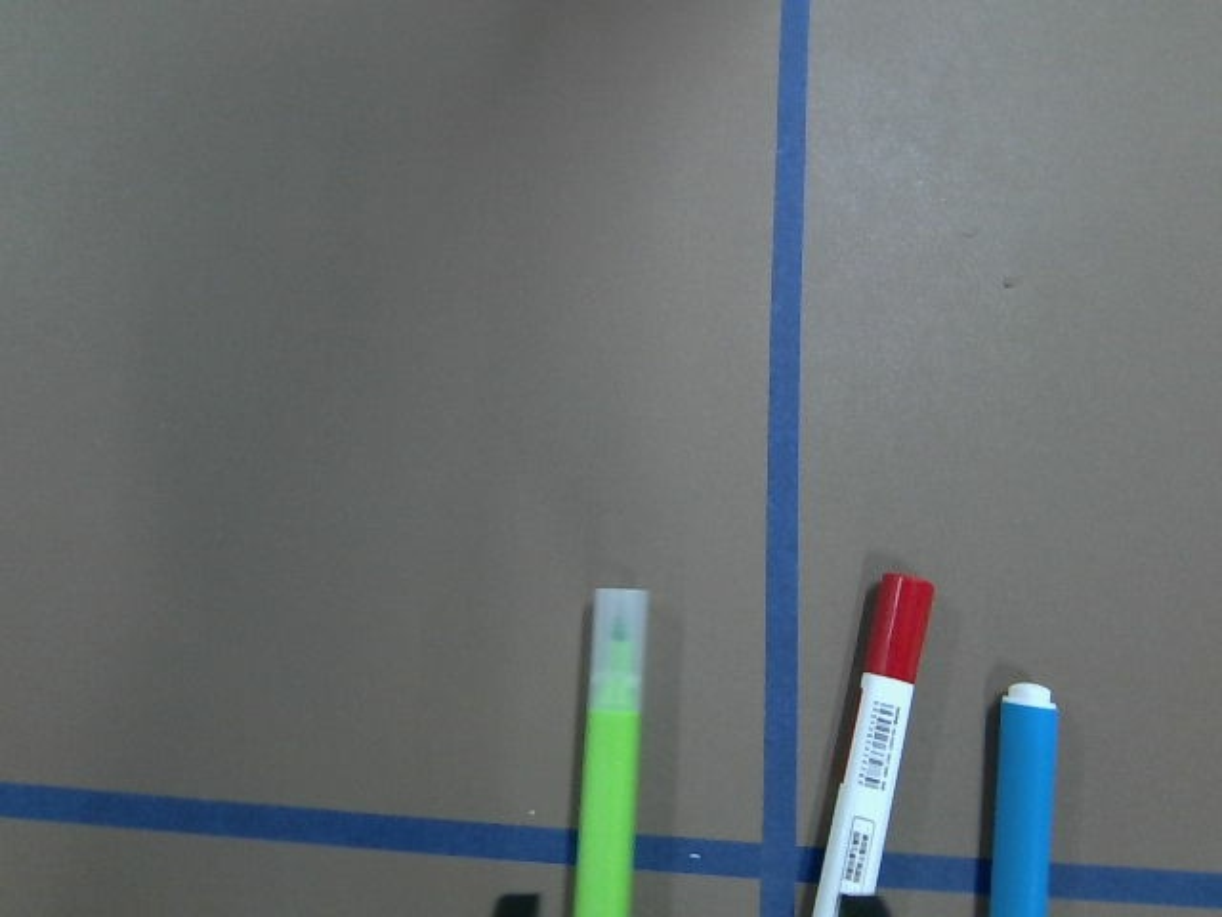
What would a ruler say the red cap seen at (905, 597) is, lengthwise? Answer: 0.031 m
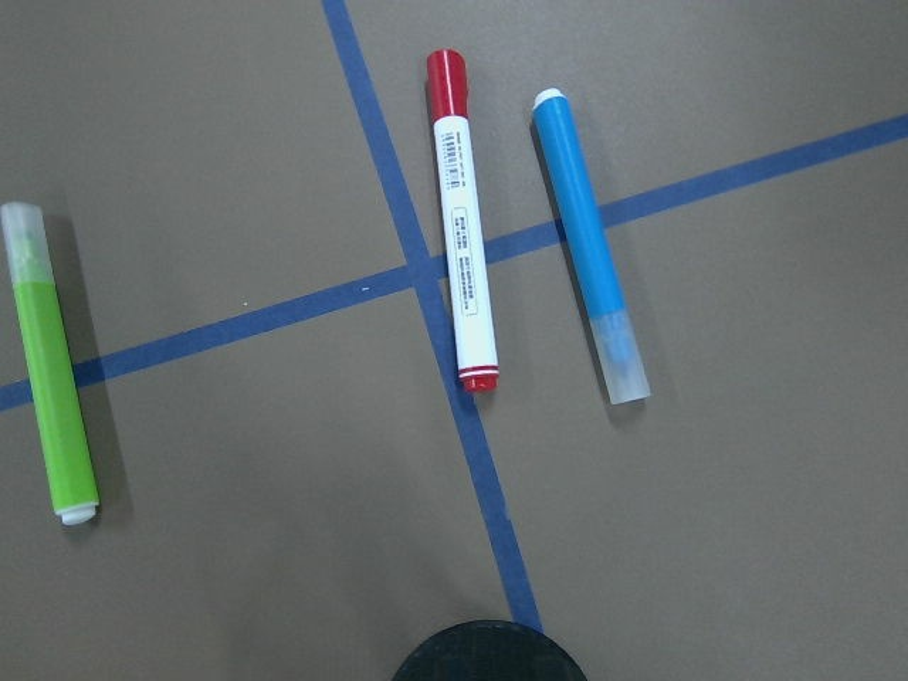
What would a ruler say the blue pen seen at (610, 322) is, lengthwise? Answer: 0.131 m
